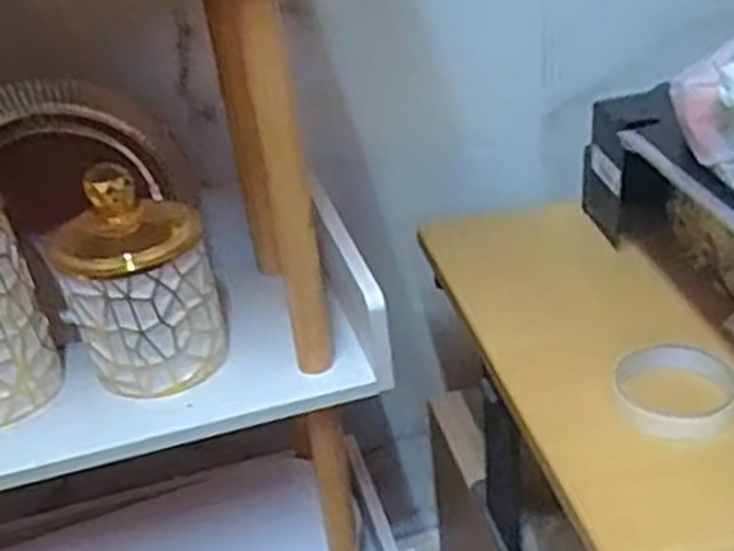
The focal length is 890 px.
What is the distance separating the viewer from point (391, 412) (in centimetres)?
113.5

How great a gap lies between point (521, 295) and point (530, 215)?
0.110 metres

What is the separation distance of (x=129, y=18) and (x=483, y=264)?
0.366 meters

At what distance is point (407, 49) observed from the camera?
944 millimetres

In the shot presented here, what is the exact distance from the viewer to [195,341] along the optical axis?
0.676 meters

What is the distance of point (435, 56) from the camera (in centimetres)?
95.7

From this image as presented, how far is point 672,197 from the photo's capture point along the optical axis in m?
0.771

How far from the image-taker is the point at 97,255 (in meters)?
0.639

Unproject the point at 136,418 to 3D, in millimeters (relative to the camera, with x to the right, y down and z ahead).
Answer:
(-166, 106, 667)

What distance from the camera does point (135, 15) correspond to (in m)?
0.833

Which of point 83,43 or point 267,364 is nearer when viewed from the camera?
point 267,364

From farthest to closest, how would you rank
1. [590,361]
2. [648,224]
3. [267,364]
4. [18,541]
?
[18,541] → [648,224] → [267,364] → [590,361]

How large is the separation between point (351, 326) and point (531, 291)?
152 mm

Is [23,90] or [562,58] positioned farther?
[562,58]

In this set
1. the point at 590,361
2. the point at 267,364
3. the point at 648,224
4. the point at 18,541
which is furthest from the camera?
the point at 18,541

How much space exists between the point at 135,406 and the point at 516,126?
21.28 inches

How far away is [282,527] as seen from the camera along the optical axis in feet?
3.188

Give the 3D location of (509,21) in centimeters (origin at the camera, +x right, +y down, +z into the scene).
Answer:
(14.9, -25.7, 95.0)

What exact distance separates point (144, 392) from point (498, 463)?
291 mm

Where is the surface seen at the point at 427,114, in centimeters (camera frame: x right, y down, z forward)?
(6.9, -17.1, 99.7)

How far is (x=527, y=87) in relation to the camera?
3.241 feet

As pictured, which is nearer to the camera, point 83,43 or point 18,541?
point 83,43

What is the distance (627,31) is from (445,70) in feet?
0.680
